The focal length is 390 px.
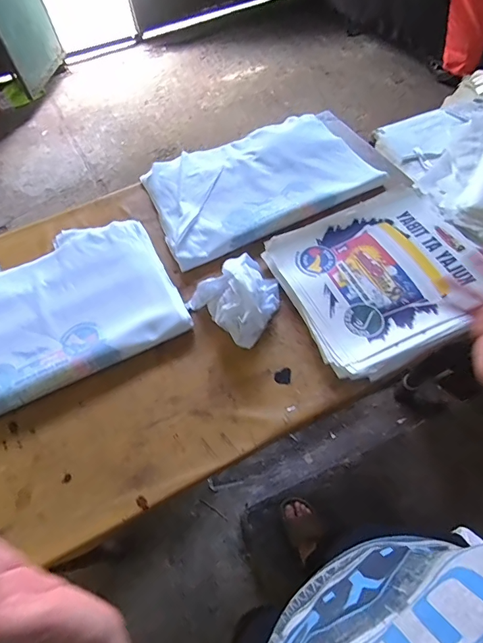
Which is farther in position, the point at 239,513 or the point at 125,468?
the point at 239,513

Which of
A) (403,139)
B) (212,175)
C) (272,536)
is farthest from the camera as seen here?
(272,536)

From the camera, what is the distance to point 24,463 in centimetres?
69.9

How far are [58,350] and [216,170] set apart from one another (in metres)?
0.58

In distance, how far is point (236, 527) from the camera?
1.26 meters

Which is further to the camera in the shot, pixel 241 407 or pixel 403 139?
pixel 403 139

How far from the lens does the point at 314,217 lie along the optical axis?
89.0cm

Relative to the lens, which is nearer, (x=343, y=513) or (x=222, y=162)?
(x=222, y=162)

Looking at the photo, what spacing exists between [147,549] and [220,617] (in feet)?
0.91

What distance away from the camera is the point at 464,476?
1245 mm

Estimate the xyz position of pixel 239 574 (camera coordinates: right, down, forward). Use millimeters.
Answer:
(-5, 736, 1201)

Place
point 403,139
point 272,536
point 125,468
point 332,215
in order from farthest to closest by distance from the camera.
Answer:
point 272,536 > point 403,139 > point 332,215 > point 125,468

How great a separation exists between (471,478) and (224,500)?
769mm

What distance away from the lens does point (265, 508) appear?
1245mm

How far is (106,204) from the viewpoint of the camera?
39.95 inches

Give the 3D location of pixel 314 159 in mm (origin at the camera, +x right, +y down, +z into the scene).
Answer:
(190, -422, 997)

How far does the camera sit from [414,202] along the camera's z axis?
0.90 meters

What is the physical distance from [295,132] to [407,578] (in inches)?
41.46

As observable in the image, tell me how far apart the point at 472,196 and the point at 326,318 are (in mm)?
526

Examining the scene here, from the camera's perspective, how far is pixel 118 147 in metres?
2.50

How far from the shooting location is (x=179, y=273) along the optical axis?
0.88 metres

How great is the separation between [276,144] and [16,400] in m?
0.87

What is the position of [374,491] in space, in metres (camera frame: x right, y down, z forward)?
(0.406, 0.513, 1.239)
